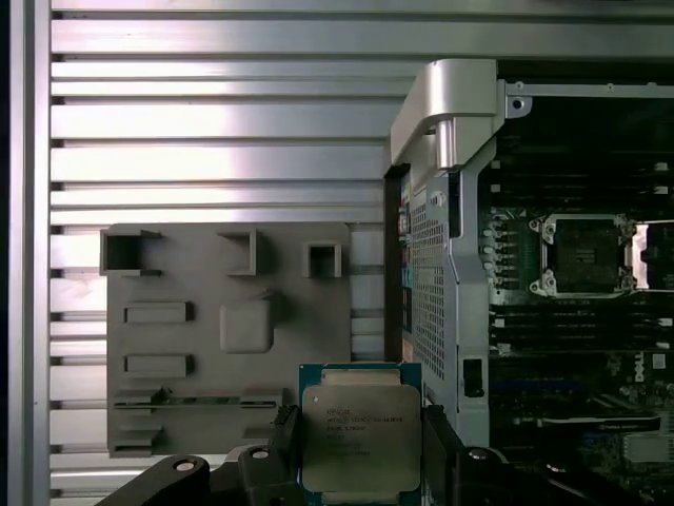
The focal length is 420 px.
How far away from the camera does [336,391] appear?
0.489 feet

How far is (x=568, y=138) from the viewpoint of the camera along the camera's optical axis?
12.81 inches

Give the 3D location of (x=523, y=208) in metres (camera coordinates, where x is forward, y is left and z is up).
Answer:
(0.371, -0.168, 0.045)

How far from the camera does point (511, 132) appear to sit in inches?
12.42

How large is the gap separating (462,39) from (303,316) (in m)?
0.298

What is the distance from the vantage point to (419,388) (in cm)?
15.7

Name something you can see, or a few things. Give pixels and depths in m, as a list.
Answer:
- socket (581,255): 0.371 m
- cpu (360,436): 0.148 m

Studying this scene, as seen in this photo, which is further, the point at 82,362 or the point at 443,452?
the point at 82,362

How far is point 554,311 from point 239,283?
11.11 inches

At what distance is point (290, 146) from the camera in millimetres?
385

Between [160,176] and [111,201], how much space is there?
5.1 centimetres

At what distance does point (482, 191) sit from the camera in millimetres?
362

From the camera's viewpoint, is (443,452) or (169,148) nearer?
(443,452)

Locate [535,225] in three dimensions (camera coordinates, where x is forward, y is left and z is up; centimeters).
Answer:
(37.1, -17.8, 3.0)

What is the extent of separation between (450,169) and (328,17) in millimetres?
247

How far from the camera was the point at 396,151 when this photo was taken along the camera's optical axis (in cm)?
31.2

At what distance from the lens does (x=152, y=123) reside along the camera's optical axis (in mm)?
382
